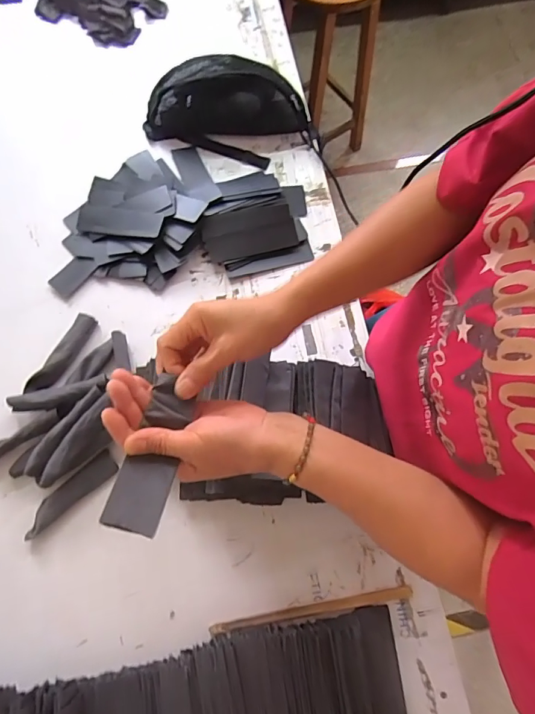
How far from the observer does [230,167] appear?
792 mm

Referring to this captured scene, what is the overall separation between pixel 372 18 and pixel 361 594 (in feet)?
5.333

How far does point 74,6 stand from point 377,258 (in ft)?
2.996

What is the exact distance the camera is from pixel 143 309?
2.316ft

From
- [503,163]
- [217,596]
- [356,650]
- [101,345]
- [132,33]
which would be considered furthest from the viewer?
[132,33]

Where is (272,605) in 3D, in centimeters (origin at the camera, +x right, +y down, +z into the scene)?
(0.7, 33.3, 58.4)

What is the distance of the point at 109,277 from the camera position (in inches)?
28.63

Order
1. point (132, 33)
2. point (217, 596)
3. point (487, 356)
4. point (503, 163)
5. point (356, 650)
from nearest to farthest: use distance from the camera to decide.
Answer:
point (487, 356), point (503, 163), point (356, 650), point (217, 596), point (132, 33)

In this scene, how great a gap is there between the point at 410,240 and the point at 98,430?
0.472 m

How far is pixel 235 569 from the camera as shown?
1.958 feet

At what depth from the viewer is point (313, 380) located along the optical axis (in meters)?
0.578

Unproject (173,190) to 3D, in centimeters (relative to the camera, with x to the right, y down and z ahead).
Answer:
(-16.0, -28.4, 74.4)

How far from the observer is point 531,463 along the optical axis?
0.259 m

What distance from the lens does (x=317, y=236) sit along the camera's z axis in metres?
0.758

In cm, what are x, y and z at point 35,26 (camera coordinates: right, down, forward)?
(-48.2, -68.6, 90.3)

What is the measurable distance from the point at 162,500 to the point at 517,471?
0.846 ft

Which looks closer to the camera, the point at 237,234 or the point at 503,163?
the point at 503,163

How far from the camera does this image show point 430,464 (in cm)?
39.5

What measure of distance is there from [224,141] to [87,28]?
1.273 feet

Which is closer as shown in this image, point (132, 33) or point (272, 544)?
point (272, 544)

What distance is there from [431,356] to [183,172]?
0.598m

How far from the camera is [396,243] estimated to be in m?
0.408

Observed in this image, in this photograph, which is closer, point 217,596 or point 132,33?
point 217,596
